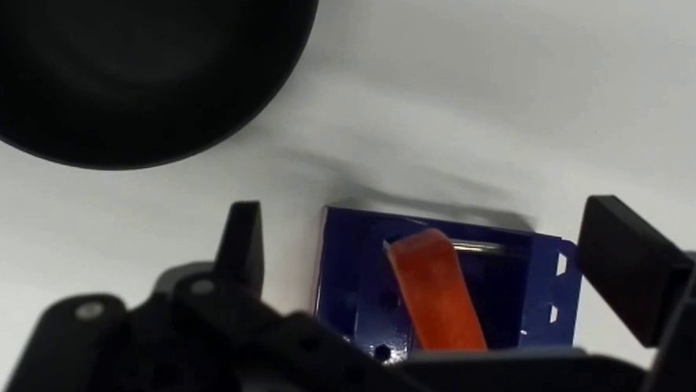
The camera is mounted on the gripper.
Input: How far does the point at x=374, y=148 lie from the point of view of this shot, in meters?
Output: Around 0.362 m.
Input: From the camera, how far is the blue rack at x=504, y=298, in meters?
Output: Around 0.338 m.
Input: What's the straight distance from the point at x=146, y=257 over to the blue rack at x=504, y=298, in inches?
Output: Around 8.5 in.
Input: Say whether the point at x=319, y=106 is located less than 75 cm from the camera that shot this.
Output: Yes.
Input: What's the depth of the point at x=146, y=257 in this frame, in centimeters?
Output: Around 35.1 cm.
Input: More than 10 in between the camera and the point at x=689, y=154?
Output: Yes.
